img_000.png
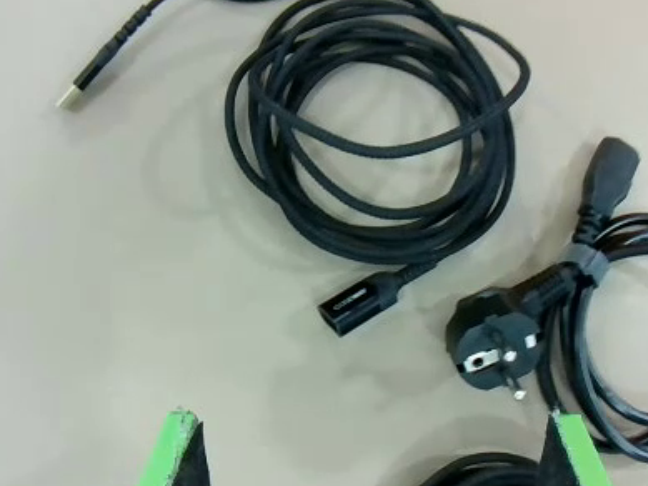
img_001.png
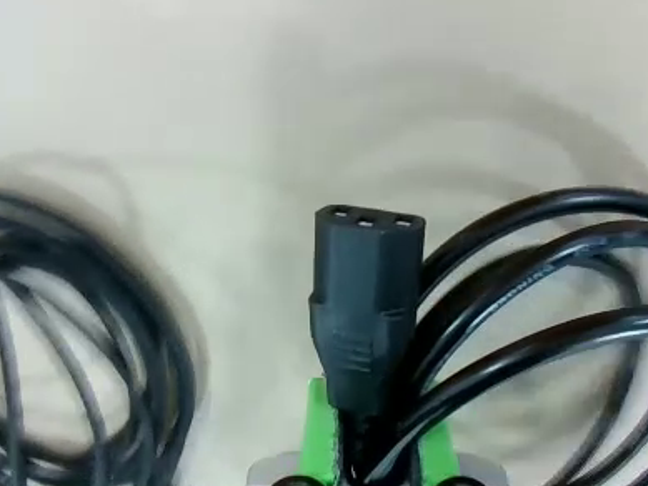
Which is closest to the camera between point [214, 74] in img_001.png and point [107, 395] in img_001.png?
Point [214, 74] in img_001.png.
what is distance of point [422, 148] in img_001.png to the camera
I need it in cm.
16.5 cm.
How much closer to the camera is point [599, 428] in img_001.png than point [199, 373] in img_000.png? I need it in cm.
4.4 cm.
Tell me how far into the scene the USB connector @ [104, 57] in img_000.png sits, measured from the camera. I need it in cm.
24.8 cm.
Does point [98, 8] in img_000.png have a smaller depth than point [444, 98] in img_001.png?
No.
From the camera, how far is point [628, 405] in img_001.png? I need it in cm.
20.0 cm.
